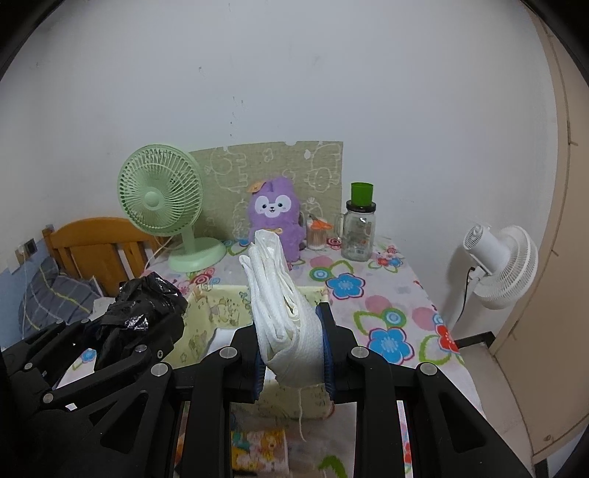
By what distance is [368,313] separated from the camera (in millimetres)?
387

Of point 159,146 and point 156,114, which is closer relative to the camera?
point 159,146

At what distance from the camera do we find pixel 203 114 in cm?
51.1

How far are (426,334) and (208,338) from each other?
36.2 centimetres

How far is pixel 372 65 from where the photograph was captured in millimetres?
424

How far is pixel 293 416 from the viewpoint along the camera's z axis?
21.8 centimetres

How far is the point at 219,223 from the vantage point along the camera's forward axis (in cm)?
66.9

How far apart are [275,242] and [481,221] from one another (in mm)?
858

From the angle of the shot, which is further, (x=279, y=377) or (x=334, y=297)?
(x=334, y=297)

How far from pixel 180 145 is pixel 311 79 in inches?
16.13

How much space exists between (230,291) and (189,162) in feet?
0.904

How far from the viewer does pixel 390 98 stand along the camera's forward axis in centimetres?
47.0

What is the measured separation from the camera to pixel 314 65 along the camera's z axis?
439 millimetres

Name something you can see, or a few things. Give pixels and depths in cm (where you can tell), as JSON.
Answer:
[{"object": "white fan", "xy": [504, 265]}, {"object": "printed packet", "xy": [261, 449]}, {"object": "yellow-green fabric storage box", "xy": [217, 309], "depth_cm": 33.2}, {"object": "folded white cloth", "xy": [282, 302], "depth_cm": 9.5}]

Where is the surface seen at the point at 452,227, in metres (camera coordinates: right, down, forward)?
(0.548, -0.085, 0.633)

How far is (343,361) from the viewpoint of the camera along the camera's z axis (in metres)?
0.076

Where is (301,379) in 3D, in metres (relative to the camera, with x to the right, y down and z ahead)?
(0.004, 0.057, 0.090)

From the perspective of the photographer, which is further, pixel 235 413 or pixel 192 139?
pixel 192 139
